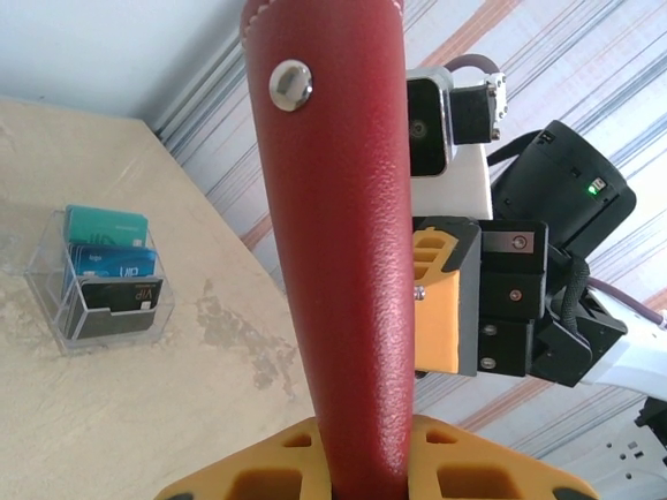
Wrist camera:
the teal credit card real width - 3.3 centimeters
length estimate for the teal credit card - 8.4 centimeters
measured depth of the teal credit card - 42.5 centimeters
